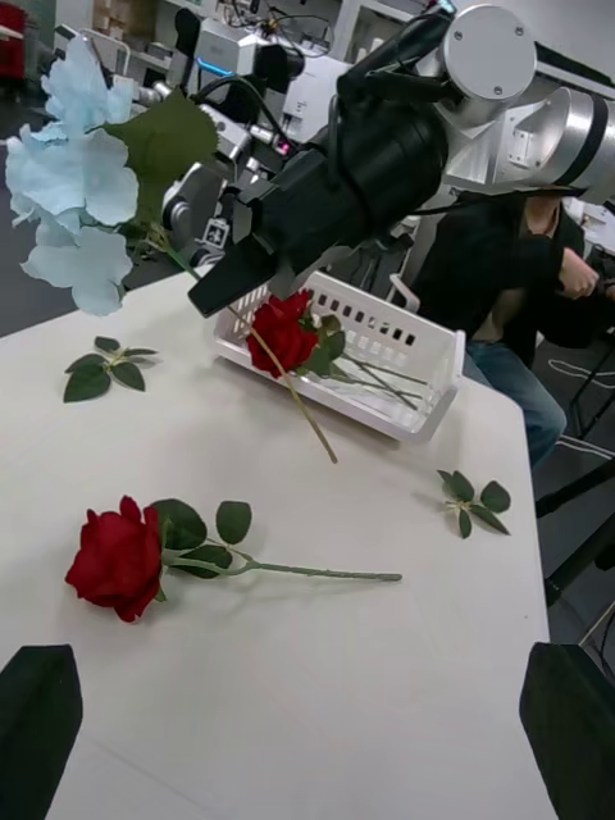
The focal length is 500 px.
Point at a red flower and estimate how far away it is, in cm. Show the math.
Pixel: (121, 561)
Edges: (104, 607), (138, 506)
Size in the image = sqrt((138 - 104)^2 + (607 - 506)^2) = 107 px
Real size ≈ 7.9 cm
Distance from the camera = focal length * real size / size in the image = 500 * 7.9 / 107 = 36.9 cm
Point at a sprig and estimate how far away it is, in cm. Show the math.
Pixel: (90, 374)
Edges: (66, 372), (146, 360)
Size in the image = sqrt((146 - 66)^2 + (372 - 360)^2) = 81 px
Real size ≈ 10.9 cm
Distance from the camera = focal length * real size / size in the image = 500 * 10.9 / 81 = 67.3 cm
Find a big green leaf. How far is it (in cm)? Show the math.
Pixel: (233, 522)
Edges: (234, 501), (234, 545)
Size in the image = 545 - 501 = 44 px
Real size ≈ 3.9 cm
Distance from the camera = focal length * real size / size in the image = 500 * 3.9 / 44 = 44.3 cm
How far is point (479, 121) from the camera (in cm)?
34.8
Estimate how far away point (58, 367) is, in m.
0.62
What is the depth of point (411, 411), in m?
0.81
